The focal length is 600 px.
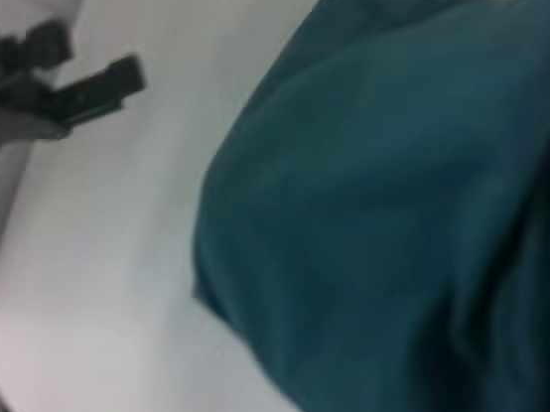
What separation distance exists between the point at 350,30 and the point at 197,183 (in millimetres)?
164

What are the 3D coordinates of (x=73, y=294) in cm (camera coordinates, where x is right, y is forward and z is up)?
(-18.3, 55.3, -8.1)

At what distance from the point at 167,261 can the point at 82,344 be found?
0.419 feet

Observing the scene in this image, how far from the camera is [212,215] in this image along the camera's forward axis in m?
0.35

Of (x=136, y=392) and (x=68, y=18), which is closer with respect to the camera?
(x=136, y=392)

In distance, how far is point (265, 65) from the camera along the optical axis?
437 mm

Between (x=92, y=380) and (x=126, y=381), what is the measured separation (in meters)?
0.05

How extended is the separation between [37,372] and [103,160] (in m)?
0.21

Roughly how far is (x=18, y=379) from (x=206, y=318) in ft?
0.94

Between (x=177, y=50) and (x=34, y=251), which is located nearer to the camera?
(x=177, y=50)

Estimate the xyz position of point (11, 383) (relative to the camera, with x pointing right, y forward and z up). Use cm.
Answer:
(-26.3, 60.6, -17.8)

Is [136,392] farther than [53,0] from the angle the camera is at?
No

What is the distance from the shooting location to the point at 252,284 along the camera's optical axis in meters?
0.33

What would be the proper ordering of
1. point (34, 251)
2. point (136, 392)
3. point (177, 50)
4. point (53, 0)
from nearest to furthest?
point (136, 392), point (177, 50), point (34, 251), point (53, 0)

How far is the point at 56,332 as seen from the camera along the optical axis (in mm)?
561

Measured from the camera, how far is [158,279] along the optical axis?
1.537 ft

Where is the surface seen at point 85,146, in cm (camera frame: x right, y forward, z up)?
(-18.8, 60.7, 5.9)

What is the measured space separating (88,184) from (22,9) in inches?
11.46

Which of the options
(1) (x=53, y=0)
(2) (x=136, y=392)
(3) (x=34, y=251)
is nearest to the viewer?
(2) (x=136, y=392)

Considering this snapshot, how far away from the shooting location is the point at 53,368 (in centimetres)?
55.2

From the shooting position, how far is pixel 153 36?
0.56 m

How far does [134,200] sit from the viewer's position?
0.52 metres

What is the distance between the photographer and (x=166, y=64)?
536 millimetres
